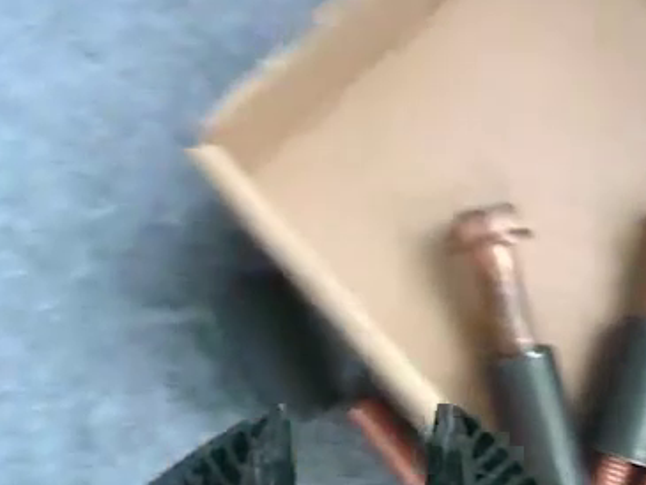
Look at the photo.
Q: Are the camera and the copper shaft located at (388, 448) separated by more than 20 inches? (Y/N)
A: N
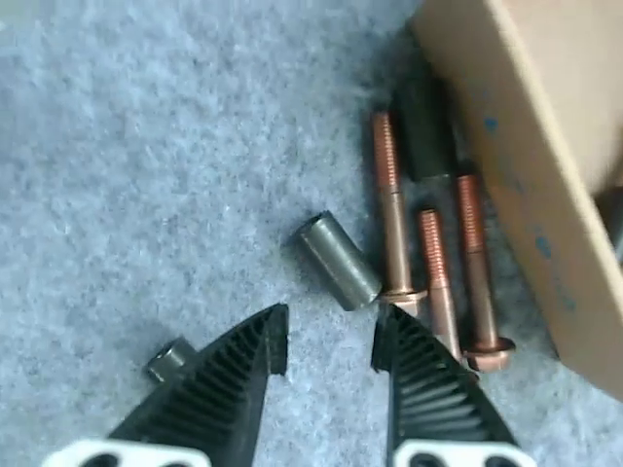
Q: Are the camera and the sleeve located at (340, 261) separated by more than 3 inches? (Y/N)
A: Y
